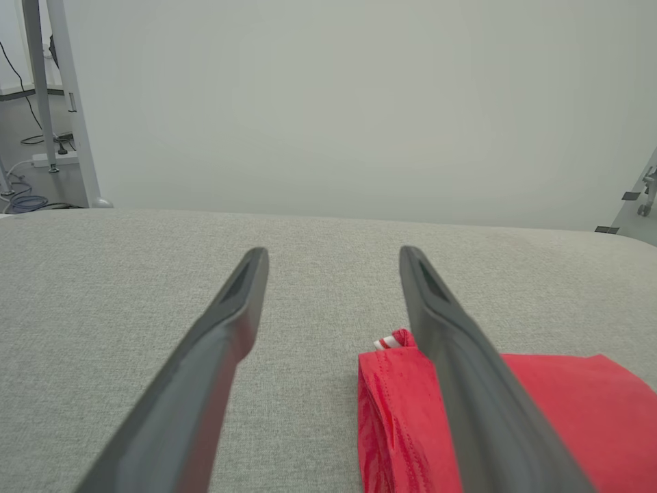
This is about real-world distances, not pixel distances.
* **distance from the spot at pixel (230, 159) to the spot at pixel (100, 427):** 0.55 m
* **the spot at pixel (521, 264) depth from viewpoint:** 0.43 m
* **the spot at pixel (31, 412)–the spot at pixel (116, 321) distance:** 0.08 m
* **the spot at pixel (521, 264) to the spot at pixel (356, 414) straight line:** 0.32 m
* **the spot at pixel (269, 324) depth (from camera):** 0.28 m
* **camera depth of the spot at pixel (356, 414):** 0.23 m
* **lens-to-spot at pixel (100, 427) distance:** 0.20 m
